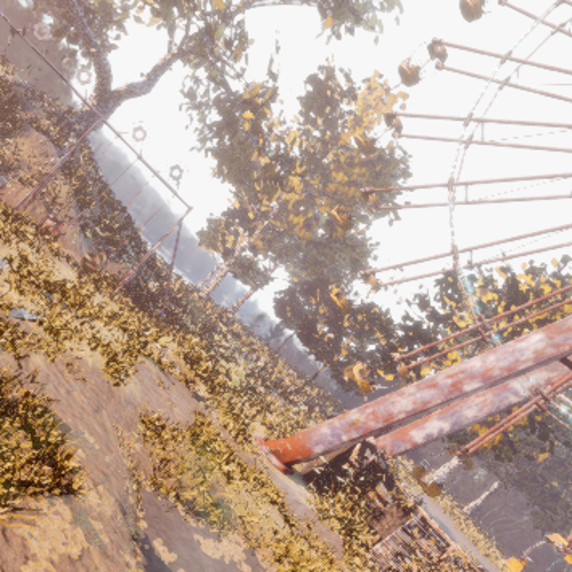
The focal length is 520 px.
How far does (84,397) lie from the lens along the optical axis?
11114 millimetres

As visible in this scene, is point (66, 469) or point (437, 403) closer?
point (66, 469)

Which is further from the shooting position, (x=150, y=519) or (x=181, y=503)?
(x=181, y=503)

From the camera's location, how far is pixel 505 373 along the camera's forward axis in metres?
24.0

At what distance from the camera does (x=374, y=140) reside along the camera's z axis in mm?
35729

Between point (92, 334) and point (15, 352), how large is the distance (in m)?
4.81

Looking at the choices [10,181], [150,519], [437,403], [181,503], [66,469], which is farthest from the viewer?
[10,181]

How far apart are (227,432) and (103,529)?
12532 mm

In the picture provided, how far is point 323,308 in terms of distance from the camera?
60.4 meters

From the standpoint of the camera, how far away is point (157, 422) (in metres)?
13.6

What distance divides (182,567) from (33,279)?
10544 millimetres

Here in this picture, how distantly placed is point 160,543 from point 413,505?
17.7m

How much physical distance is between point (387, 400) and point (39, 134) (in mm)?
25951

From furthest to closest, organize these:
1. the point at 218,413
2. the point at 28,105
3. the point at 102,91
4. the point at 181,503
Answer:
1. the point at 102,91
2. the point at 28,105
3. the point at 218,413
4. the point at 181,503

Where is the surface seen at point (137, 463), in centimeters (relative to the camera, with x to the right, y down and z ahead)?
(-360, 431, 1168)

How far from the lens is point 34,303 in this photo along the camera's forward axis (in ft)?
44.0

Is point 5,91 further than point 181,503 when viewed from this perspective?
Yes

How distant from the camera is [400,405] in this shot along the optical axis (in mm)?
24037

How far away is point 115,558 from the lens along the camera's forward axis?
7.04 metres

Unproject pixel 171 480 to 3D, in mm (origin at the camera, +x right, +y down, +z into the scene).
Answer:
(-2892, 4934, 12229)

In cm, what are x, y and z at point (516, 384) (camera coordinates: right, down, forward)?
(1208, 552, 2980)

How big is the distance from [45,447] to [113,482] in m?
1.70

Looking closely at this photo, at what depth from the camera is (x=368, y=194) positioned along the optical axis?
3370 centimetres
